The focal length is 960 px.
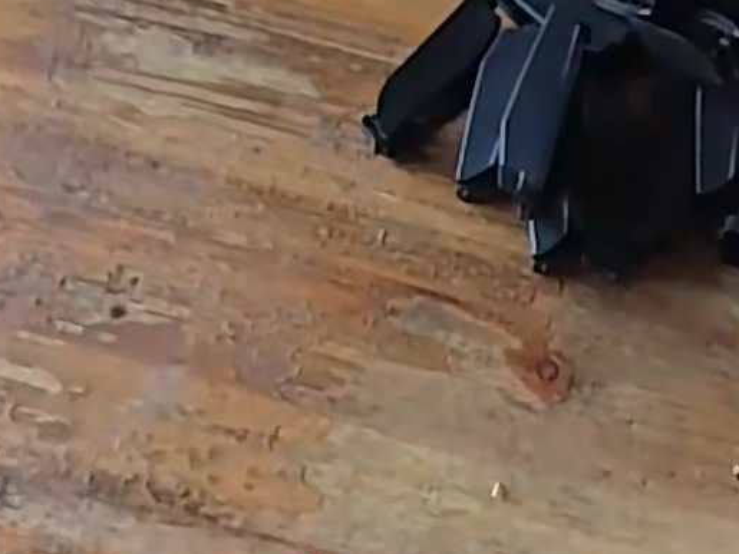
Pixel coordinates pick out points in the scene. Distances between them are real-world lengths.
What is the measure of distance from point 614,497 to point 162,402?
0.461ft

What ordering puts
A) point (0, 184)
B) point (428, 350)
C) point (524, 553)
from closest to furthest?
point (524, 553) < point (428, 350) < point (0, 184)

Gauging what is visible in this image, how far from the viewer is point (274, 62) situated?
362mm

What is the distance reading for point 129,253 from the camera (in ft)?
1.095

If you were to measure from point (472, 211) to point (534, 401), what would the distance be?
0.071 meters

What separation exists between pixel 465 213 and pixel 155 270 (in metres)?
0.104

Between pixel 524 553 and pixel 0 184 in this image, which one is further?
pixel 0 184

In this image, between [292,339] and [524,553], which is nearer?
[524,553]

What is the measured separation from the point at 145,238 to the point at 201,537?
103 mm

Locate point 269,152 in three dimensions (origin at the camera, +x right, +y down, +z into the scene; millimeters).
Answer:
(-34, -44, 345)

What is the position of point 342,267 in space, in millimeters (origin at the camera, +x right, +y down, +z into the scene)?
(-8, -3, 321)

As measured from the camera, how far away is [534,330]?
30.5 cm

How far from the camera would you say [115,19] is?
1.240ft

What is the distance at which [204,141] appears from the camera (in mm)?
350

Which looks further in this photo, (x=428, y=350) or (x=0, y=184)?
(x=0, y=184)

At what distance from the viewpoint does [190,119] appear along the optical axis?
1.167 ft

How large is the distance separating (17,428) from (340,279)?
0.107m

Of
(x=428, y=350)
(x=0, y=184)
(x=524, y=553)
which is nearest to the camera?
(x=524, y=553)

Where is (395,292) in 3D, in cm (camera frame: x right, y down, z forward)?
(0.9, 0.5, 31.6)

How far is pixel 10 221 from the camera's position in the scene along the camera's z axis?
0.344 meters

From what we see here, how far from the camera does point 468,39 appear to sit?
1.112ft

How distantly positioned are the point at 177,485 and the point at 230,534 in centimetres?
2.2

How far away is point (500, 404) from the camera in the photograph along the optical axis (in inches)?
11.68
